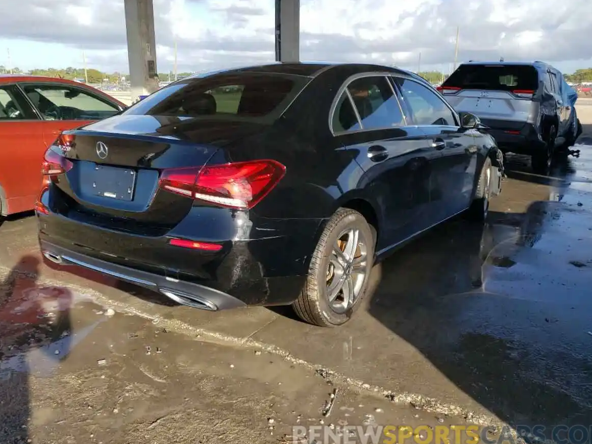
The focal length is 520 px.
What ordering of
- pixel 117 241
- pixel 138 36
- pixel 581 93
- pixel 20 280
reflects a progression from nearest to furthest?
pixel 117 241 < pixel 20 280 < pixel 138 36 < pixel 581 93

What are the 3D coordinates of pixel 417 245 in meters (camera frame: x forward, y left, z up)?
(5.04, -1.18, -0.23)

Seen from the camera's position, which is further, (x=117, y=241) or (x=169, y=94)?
(x=169, y=94)

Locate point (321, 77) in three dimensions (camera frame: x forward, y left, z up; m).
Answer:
(3.37, -0.17, 0.94)

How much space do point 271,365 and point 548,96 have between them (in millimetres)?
7315

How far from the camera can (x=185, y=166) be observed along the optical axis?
2.60 meters

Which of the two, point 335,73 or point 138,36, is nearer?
point 335,73

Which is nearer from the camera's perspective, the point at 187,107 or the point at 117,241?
the point at 117,241

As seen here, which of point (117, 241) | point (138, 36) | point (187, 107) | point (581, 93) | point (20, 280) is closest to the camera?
point (117, 241)

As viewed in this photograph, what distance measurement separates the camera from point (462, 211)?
518cm

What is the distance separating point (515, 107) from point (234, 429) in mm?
7069

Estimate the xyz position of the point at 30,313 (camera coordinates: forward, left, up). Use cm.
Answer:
(353, 179, -61)

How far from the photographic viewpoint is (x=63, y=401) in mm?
2595

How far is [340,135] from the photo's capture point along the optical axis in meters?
3.20

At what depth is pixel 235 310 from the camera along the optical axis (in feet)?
11.9

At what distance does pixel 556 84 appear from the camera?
964 centimetres

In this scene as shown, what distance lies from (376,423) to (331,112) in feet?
5.96

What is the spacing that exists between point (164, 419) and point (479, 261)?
3.16m

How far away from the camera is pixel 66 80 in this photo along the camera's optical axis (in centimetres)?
592

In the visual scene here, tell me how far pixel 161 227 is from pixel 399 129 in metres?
2.00

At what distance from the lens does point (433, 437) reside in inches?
93.1

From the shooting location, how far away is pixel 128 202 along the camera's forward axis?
2789 millimetres

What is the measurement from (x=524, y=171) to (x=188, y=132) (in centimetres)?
796
